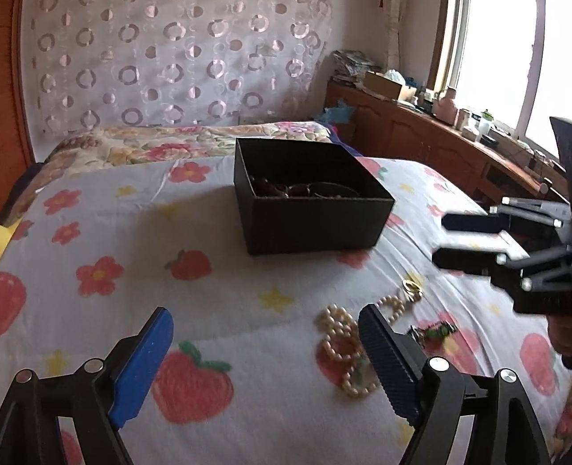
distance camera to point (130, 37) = 127cm
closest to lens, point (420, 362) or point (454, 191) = Point (420, 362)
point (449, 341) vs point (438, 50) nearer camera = Point (449, 341)
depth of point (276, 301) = 20cm
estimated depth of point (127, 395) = 6cm
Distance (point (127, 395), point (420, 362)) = 9cm
